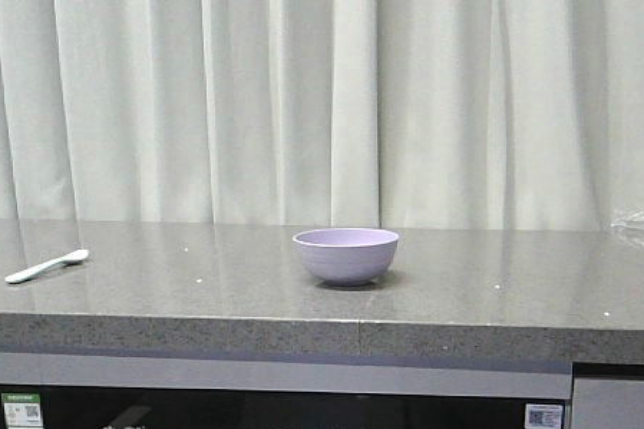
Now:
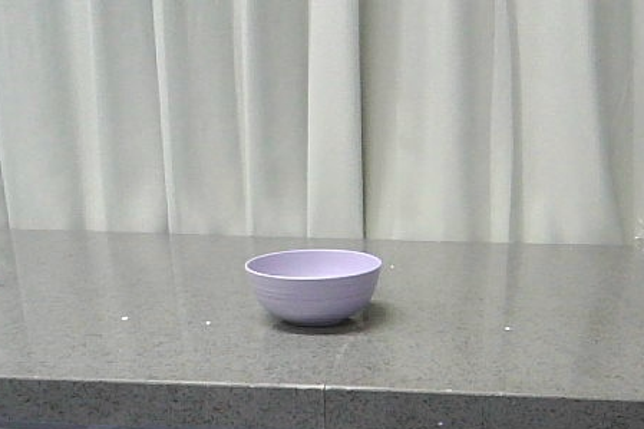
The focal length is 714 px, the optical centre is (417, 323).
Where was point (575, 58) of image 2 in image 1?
[558, 73]
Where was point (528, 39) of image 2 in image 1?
[518, 58]
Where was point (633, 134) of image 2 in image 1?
[608, 137]
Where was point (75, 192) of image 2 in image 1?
[133, 190]
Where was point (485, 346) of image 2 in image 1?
[479, 297]
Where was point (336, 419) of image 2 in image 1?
[368, 345]
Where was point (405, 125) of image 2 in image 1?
[414, 131]
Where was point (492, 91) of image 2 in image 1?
[488, 101]
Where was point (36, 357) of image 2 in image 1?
[142, 304]
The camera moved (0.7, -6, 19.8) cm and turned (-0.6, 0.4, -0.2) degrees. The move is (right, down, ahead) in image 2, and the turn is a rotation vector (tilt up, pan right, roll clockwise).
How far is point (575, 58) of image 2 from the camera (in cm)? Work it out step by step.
Same point in image 1: (558, 73)
Lens distortion: small
Without the rotation = (558, 73) rotated by (0.6, -0.4, 0.2) degrees = (554, 65)
Shift in x = 554 - 575 = -21 px
Pixels from centre = 554 - 417 = 137 px
Depth = (focal length · move right - pixels from centre · move ahead) / shift = (714 · 0.7 - 137 · 19.8) / (-21) = (499.8 - 2712.6) / (-21) = -2212.8 / (-21) = 105.4 cm
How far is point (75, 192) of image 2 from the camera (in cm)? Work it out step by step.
Same point in image 1: (133, 190)
Lens distortion: small
Without the rotation = (133, 190) rotated by (0.6, -0.4, 0.2) degrees = (127, 181)
Shift in x = 127 - 75 = 52 px
Pixels from centre = 127 - 417 = -290 px
Depth = (focal length · move right - pixels from centre · move ahead) / shift = (714 · 0.7 - (-290) · 19.8) / 52 = (499.8 - (-5742)) / 52 = 6241.8 / 52 = 120.0 cm
